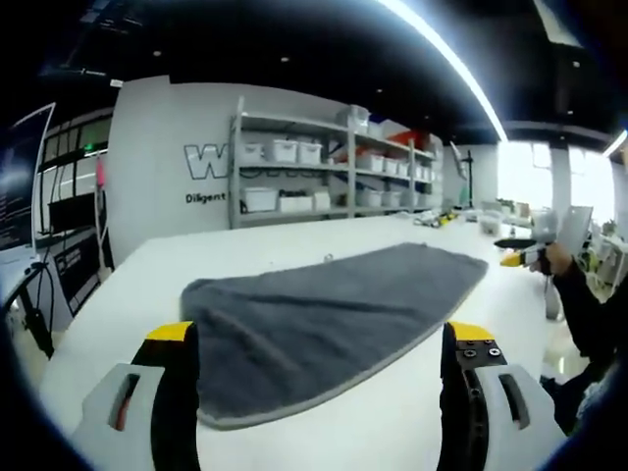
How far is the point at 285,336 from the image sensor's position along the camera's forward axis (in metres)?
0.232

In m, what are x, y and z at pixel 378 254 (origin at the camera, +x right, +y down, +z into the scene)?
(0.172, 0.058, 0.578)

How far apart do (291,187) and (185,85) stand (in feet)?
7.344

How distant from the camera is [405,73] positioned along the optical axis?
2207mm

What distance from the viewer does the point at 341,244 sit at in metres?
0.714

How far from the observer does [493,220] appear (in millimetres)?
864

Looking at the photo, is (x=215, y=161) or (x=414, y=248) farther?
(x=215, y=161)

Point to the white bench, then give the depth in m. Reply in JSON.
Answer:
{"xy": [147, 285], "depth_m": 0.337}

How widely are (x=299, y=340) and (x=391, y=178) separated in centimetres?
414.8

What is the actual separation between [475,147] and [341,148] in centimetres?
426.3

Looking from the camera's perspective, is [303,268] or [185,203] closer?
[303,268]

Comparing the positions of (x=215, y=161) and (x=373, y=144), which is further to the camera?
(x=373, y=144)

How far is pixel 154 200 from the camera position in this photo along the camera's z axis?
1.960 meters

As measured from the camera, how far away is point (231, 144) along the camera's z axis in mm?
2345

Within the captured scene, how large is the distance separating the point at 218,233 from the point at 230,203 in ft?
5.737

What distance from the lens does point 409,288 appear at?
0.347m

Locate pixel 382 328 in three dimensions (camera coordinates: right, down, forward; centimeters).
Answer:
(8.3, 12.1, 24.1)

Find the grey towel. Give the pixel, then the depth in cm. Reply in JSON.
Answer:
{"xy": [324, 319], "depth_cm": 26.6}

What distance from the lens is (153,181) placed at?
1.912 m
